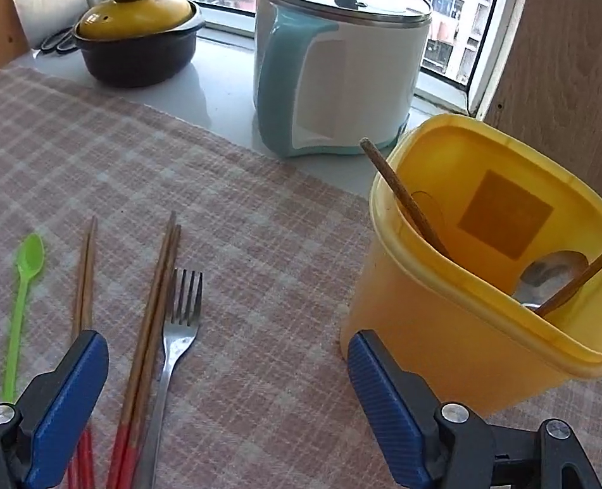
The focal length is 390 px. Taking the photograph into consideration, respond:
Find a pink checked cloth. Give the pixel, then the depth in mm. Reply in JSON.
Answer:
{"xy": [268, 445], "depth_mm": 213}

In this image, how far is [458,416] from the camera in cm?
7.7

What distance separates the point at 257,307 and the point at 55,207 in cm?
20.3

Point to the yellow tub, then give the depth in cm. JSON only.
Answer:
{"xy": [483, 318], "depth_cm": 13.1}

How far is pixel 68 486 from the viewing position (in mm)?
168

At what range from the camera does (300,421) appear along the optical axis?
0.23 m

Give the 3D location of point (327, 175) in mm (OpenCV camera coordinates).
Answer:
(26, -64, 360)

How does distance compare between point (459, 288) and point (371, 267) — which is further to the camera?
point (371, 267)

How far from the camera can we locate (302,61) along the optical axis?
0.27 metres

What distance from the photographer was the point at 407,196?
149 mm

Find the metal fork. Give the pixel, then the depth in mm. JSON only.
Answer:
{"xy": [173, 356], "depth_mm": 235}

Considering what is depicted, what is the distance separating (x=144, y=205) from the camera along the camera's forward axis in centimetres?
30.9

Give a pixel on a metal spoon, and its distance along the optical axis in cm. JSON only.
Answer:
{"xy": [553, 274], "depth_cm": 19.7}

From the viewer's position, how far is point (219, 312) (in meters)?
0.26

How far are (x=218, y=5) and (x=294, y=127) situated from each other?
393 millimetres

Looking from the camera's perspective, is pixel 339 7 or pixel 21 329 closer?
pixel 21 329

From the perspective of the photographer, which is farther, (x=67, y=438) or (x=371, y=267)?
(x=371, y=267)

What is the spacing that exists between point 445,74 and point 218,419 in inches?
19.28

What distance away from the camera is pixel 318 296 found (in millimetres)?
280

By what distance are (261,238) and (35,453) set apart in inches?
9.98

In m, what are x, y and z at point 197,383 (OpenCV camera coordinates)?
(-0.063, 0.089, 0.229)
